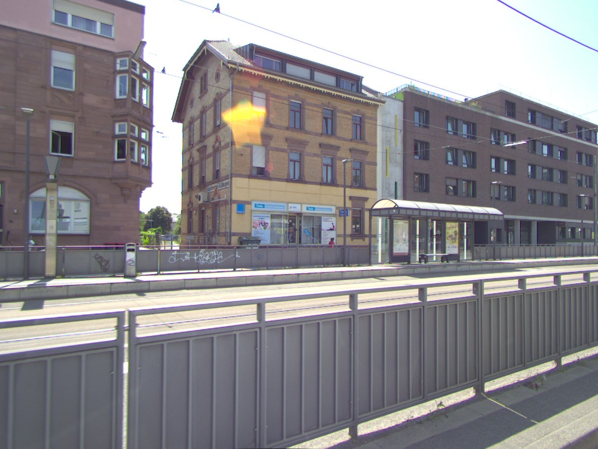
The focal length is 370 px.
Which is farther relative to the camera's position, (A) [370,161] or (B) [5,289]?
(A) [370,161]

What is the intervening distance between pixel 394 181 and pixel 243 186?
14995mm

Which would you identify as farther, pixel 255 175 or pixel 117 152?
pixel 255 175

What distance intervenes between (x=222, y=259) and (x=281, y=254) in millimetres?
2636

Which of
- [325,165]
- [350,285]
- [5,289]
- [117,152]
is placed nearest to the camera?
[5,289]

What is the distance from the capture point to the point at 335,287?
10410mm

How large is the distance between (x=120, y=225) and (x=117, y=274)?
12.1 m

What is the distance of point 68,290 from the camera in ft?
29.4

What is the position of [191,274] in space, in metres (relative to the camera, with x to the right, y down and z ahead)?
(-3.21, 1.42, 10.82)

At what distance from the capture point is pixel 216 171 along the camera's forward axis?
2756 cm

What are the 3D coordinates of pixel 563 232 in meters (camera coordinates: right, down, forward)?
(34.94, 1.02, 50.65)

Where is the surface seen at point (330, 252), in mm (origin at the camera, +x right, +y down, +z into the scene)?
(1423, 1204, 16718)

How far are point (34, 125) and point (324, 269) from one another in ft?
54.7

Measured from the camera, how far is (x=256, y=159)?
84.4ft

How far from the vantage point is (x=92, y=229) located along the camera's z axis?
1976cm

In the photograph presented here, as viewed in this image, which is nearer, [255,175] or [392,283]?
[392,283]

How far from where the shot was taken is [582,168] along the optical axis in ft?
176

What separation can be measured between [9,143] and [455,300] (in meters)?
21.2

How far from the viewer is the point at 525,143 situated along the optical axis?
45.8 metres

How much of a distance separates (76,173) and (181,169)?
15.1m

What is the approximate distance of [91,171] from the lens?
1975cm

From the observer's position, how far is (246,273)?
11880mm

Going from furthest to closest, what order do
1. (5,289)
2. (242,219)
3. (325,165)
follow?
(325,165) > (242,219) > (5,289)
